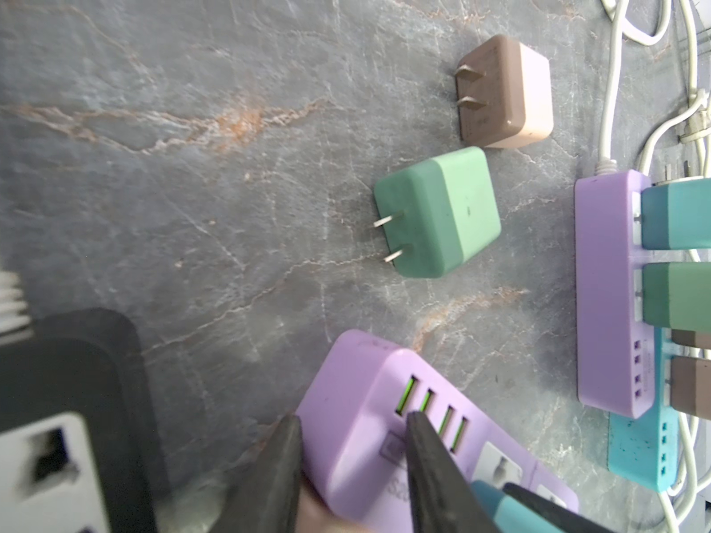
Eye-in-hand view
Question: closer one? the brown plug seen at (x=502, y=92) / the black strip seen at (x=7, y=392)
Answer: The black strip.

Question: Distance, the black strip seen at (x=7, y=392) to the loose green plug seen at (x=436, y=212)?
Answer: Approx. 115 mm.

Question: From where the camera is, is the loose green plug seen at (x=436, y=212) the more distant one compared to the teal strip seen at (x=640, y=456)? (Y/N)
Answer: N.

Question: How far back from the lens is the point at (x=331, y=459)?
Answer: Approx. 87 mm.

Question: Give me the range from the camera to the point at (x=595, y=30).
Answer: Approx. 253 mm.

Question: From where the camera sits, does the point at (x=622, y=255) lie nearer than the point at (x=345, y=392)? (Y/N)
Answer: N.

Question: What's the depth to the point at (x=125, y=72)?
Answer: Approx. 82 mm.

